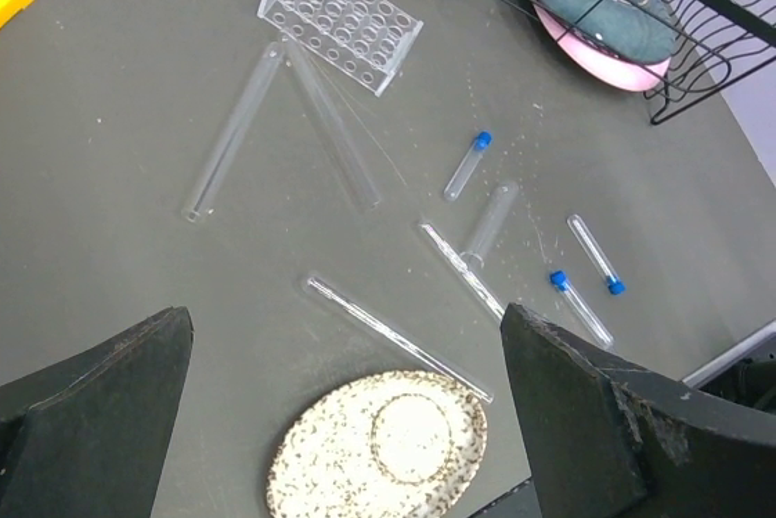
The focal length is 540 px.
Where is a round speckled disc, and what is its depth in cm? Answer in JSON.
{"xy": [381, 457], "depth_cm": 39.2}
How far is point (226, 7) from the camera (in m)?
0.47
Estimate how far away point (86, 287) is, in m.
0.36
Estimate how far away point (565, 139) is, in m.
0.57
